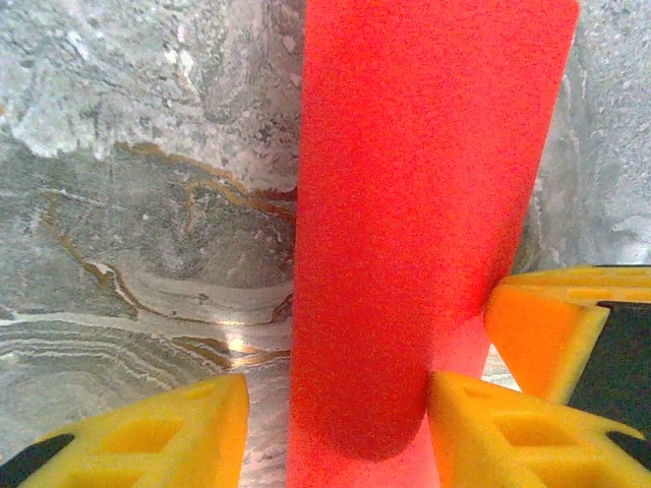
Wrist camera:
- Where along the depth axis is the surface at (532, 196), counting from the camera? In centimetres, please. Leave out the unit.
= 13.1
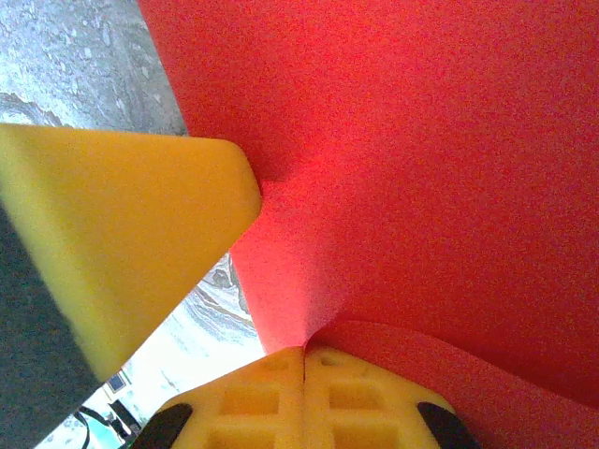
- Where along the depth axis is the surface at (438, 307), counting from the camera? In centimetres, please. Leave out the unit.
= 6.0
